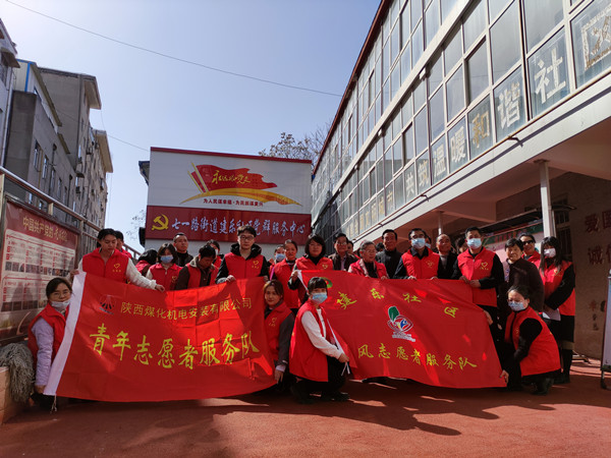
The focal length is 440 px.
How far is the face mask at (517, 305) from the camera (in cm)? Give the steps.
Edge pixels: (508, 305), (525, 307)
True size ~ 16.0 cm
Size in pixels = sqrt((525 - 508)**2 + (307 - 305)**2) = 17 px
Depth = focal length * true size / size in pixels = 440 * 16.0 / 17 = 414.1 cm
